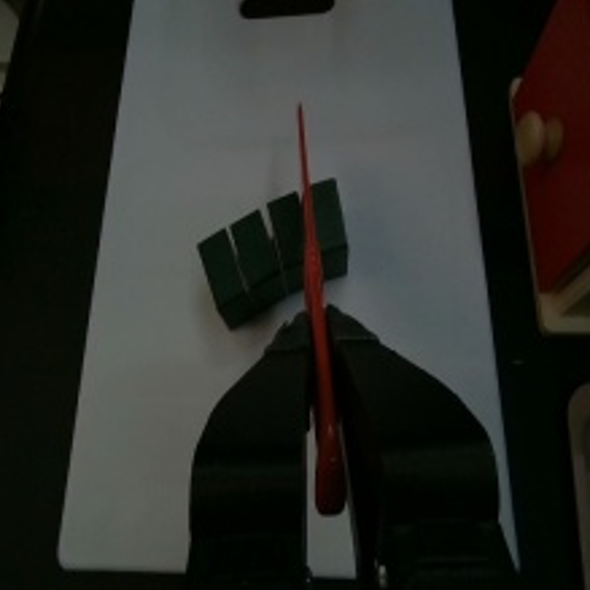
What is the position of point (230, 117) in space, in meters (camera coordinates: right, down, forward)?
(-0.050, -0.104, 0.326)

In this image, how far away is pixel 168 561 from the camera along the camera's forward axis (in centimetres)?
24.9

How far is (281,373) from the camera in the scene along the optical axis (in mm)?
98

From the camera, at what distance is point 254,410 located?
8.5 centimetres

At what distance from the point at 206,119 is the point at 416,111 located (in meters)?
0.16

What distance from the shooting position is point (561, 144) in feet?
0.79

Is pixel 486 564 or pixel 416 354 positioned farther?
pixel 416 354

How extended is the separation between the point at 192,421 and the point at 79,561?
0.290 feet

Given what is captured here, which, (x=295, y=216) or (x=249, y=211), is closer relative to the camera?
(x=295, y=216)

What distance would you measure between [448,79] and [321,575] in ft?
0.91

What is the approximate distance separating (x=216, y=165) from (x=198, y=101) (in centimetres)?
4.9

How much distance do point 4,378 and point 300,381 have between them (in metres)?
0.28

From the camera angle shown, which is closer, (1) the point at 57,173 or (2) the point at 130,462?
(2) the point at 130,462

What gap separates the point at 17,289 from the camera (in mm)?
302

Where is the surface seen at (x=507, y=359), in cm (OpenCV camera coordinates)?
(13.5, 3.1, 26.6)

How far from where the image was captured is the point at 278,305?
28.4 cm

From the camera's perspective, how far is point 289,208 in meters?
0.27

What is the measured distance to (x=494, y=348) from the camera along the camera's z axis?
10.55 inches

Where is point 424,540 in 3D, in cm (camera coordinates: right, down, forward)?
(2.2, 3.1, 7.1)

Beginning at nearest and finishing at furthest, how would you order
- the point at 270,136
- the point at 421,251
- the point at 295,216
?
the point at 295,216 < the point at 421,251 < the point at 270,136

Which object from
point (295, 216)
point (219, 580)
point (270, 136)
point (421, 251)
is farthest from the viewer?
point (270, 136)

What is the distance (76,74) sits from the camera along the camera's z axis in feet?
1.15

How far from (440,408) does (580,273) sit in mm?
206
